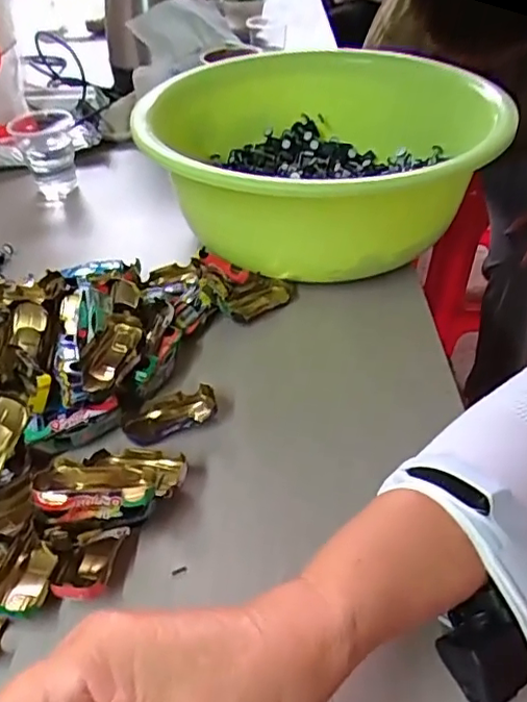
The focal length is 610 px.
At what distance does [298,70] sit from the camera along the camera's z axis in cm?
64.1

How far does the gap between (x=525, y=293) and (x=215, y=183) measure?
2.581 ft

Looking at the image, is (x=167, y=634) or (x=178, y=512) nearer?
(x=167, y=634)

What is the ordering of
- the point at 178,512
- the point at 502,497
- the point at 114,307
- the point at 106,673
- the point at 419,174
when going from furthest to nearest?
the point at 114,307 > the point at 419,174 > the point at 178,512 > the point at 502,497 > the point at 106,673

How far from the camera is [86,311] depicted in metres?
0.42

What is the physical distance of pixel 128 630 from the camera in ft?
0.66

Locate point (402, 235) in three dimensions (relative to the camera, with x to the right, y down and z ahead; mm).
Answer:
(108, -89, 474)

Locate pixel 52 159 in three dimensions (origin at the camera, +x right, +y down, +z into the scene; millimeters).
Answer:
(-232, -211, 670)

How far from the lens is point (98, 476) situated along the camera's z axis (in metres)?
0.34

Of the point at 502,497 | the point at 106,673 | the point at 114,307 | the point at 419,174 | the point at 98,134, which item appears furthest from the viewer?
the point at 98,134

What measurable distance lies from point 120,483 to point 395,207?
264mm

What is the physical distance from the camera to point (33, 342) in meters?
0.43

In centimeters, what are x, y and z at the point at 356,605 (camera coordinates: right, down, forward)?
(3.5, 9.5, 22.5)

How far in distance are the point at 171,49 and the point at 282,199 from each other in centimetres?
43.8

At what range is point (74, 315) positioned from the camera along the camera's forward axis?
0.43 meters

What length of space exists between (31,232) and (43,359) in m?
0.25

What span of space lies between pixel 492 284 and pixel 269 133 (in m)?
0.62

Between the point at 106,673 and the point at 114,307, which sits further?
the point at 114,307

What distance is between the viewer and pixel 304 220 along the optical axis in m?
0.44

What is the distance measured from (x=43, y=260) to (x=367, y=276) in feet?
1.08

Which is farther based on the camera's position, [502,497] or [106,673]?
[502,497]

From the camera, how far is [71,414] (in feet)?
1.26

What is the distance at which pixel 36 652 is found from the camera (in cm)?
30.0
